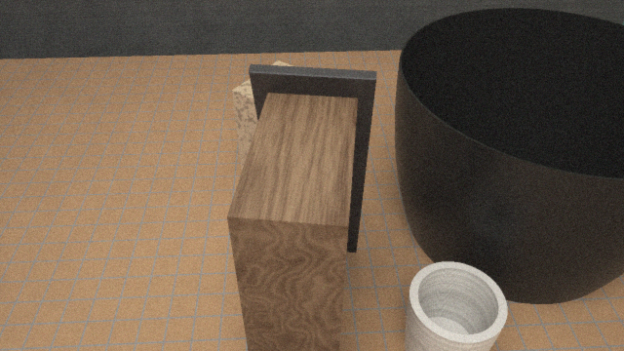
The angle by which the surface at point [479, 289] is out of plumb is 3 degrees.
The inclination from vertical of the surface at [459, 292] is 4 degrees.
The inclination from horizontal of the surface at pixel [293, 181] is 0 degrees.
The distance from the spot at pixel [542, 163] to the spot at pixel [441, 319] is 8.2 in.
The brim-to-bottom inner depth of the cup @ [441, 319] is 1.9 in.
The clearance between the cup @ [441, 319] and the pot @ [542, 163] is 0.6 in.
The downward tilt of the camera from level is 41 degrees.
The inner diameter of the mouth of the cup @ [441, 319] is 1.8 in.
